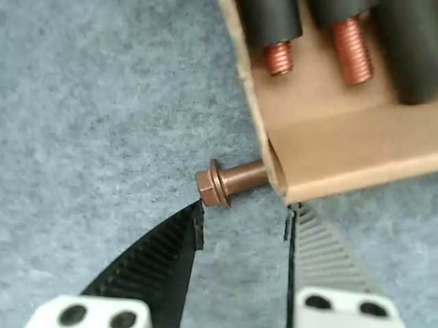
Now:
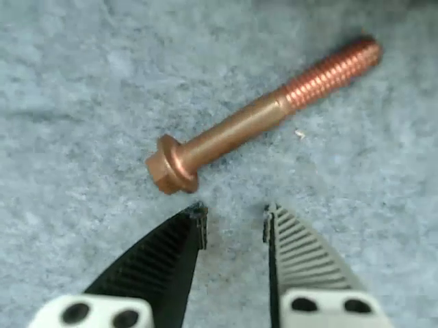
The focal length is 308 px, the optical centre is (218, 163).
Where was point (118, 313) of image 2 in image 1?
on the gripper
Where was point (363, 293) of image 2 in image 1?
on the gripper
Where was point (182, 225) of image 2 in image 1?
on the gripper
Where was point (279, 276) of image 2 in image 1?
on the gripper
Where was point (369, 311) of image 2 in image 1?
on the gripper
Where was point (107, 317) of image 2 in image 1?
on the gripper
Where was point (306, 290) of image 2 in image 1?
on the gripper
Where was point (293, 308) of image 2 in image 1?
on the gripper
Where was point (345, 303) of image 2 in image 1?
on the gripper
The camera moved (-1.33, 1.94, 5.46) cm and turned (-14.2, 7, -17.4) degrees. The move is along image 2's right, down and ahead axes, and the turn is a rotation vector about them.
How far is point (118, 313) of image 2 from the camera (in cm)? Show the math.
Same point in image 1: it moves with the camera, so can't triangulate
Depth: about 7.3 cm
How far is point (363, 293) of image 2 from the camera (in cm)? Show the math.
Same point in image 1: it moves with the camera, so can't triangulate
Depth: about 7.7 cm
